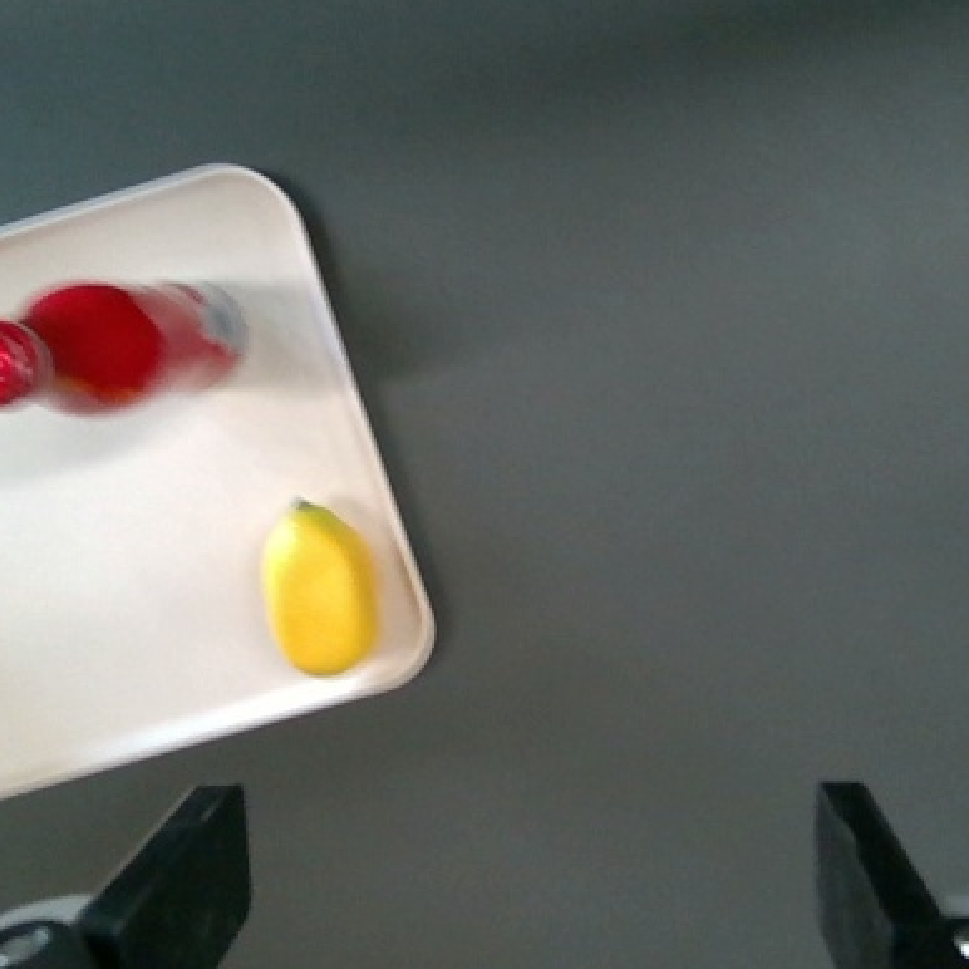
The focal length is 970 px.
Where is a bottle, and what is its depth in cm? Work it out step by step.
Location: (94, 347)
Opposite edges: (82, 282), (82, 412)
Span in the image = 412 − 282 = 130 px
Actual span ≈ 4.9 cm
Distance from the camera = focal length × actual span ÷ span in the image = 970 × 4.9 ÷ 130 = 36.6 cm
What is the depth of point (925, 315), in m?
0.48
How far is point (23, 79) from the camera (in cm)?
44.1
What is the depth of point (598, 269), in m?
0.47
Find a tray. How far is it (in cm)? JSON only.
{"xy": [13, 598], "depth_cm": 48.1}
